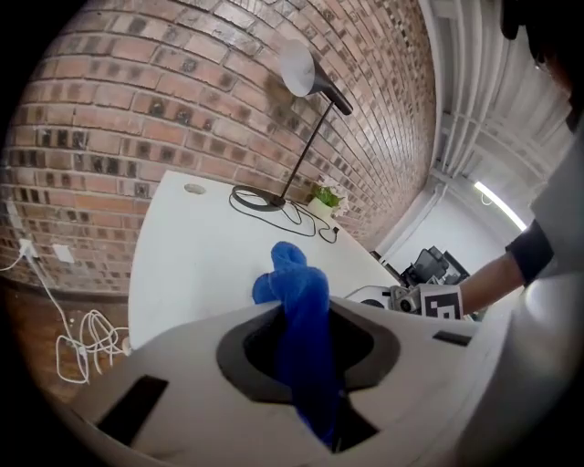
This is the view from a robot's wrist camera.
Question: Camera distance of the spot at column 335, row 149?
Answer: Roughly 59.9 centimetres.

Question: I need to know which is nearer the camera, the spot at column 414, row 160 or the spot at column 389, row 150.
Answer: The spot at column 389, row 150.

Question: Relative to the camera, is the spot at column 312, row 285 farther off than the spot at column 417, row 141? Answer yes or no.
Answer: No.

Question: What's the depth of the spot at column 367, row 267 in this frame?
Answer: Roughly 49.8 centimetres.

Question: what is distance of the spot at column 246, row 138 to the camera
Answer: Roughly 37.3 centimetres.

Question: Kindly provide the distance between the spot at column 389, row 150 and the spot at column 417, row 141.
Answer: Roughly 63.8 centimetres.

